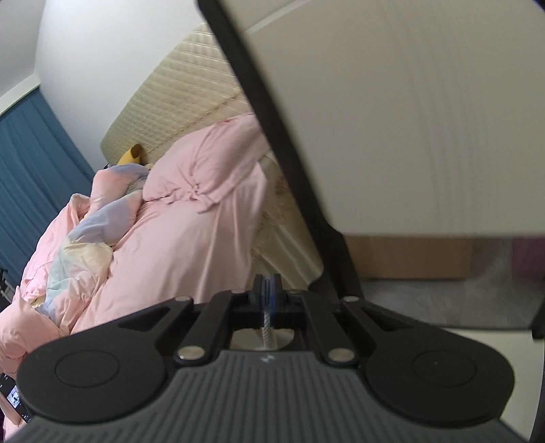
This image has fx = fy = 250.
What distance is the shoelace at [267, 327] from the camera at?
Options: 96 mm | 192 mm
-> 96 mm
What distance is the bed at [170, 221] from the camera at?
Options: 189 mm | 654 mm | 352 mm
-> 654 mm
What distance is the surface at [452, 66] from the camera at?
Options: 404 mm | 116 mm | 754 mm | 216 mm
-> 116 mm
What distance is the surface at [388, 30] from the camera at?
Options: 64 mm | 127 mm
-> 127 mm
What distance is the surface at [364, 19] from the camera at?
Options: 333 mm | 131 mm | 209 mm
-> 131 mm
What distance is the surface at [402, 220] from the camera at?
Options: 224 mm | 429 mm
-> 224 mm
